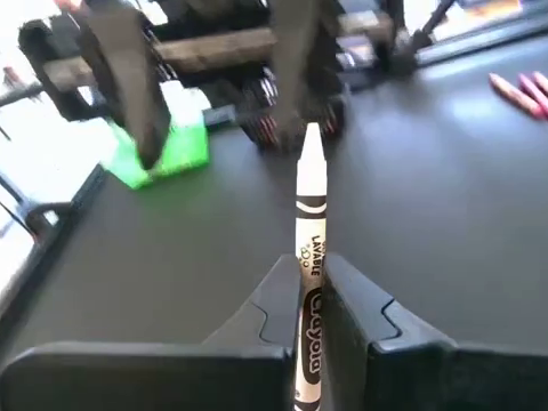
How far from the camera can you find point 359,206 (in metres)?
0.370

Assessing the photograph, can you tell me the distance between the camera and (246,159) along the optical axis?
50.4 cm

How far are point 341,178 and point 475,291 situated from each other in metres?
0.183

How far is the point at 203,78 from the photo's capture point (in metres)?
0.186

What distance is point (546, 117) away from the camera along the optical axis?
388 mm

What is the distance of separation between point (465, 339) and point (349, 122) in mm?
316

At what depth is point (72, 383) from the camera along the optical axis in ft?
0.116

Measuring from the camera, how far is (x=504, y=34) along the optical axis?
20.32 inches

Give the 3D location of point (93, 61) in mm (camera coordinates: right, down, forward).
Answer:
(-82, -66, 164)

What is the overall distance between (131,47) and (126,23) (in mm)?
11

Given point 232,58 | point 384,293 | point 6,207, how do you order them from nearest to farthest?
point 384,293
point 232,58
point 6,207

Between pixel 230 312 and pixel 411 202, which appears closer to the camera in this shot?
pixel 230 312

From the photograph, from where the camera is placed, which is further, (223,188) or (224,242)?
(223,188)

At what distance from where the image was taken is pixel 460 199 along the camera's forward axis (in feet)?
1.111

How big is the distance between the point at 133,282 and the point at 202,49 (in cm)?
28.5

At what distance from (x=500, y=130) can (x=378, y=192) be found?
0.146 meters

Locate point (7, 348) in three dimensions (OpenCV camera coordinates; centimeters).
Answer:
(-27.4, 14.7, 36.2)

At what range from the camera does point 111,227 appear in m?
0.476

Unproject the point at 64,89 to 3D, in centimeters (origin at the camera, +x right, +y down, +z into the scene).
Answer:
(-10.6, -5.9, 18.1)

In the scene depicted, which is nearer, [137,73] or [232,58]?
[137,73]

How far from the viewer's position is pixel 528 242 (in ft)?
0.941

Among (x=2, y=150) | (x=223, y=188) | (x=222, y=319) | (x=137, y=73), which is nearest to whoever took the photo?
(x=137, y=73)

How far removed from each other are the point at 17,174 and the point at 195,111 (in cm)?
307.4
